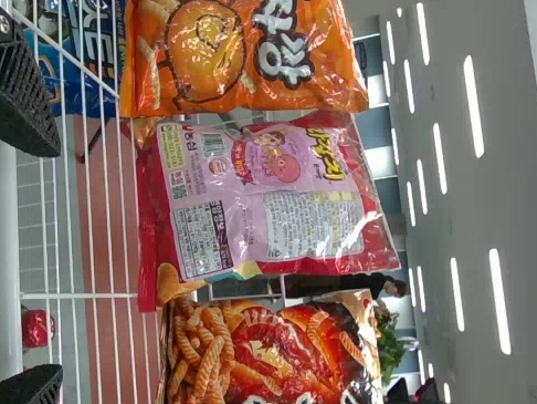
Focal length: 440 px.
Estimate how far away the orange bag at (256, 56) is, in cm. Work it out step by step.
Physical span ≈ 20.3 cm
Endpoints: (127, 56), (354, 56)
Span in the image = 354 − 127 = 227 px
Depth = focal length × physical span / span in the image = 440 × 20.3 / 227 = 39.3 cm
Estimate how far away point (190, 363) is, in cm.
36.3
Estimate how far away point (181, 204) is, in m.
0.346
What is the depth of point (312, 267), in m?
0.377
